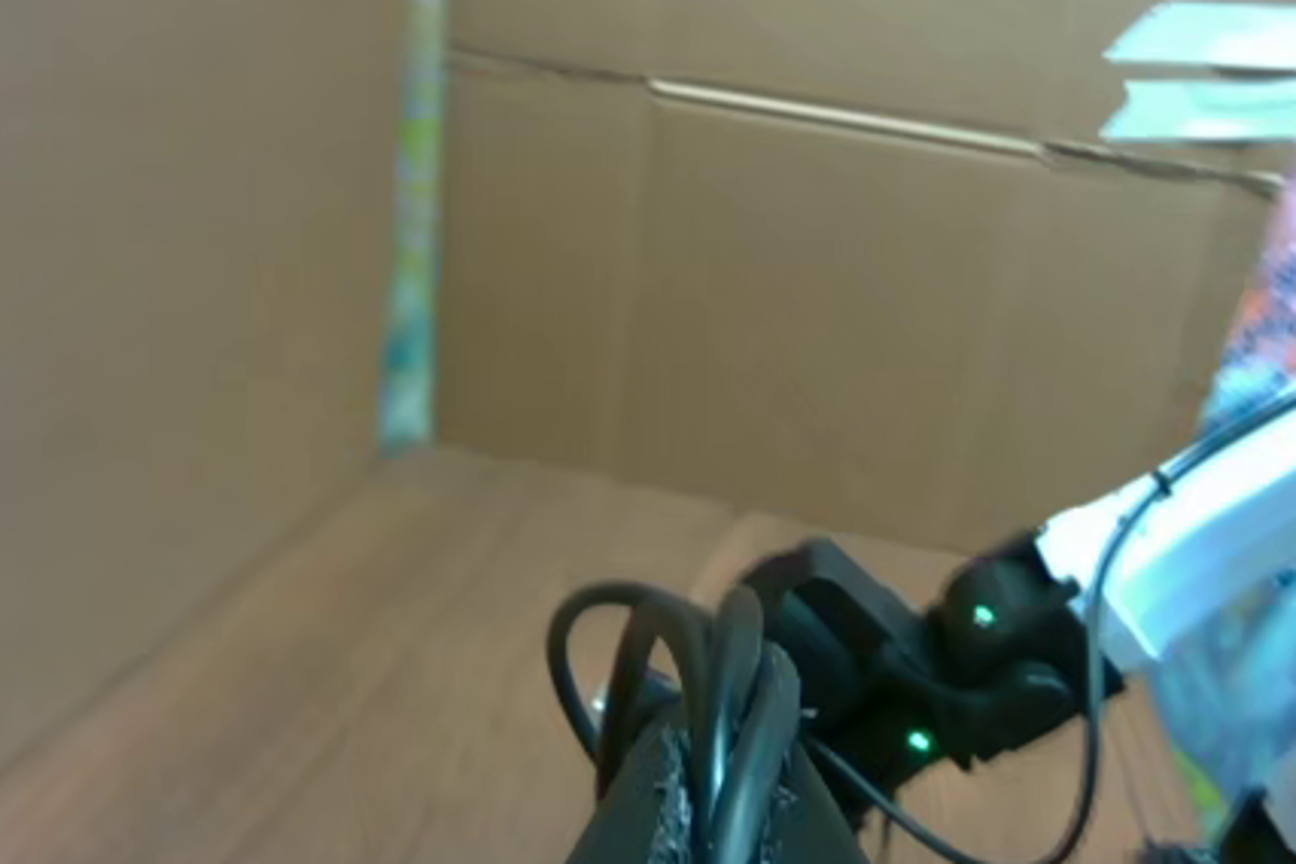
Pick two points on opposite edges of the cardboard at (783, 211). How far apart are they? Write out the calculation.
Actual size ≈ 80.9 cm
Edges: (445, 211), (1267, 211)
Size in pixels = 1267 − 445 = 822 px
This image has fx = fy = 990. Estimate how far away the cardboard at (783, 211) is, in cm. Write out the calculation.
Depth = focal length × actual size / size in pixels = 990 × 80.9 / 822 = 97.4 cm
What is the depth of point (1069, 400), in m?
1.003
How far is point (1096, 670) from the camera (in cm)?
42.3
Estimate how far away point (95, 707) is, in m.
0.680
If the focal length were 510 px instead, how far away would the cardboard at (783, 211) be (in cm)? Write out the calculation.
Depth = focal length × actual size / size in pixels = 510 × 80.9 / 822 = 50.2 cm
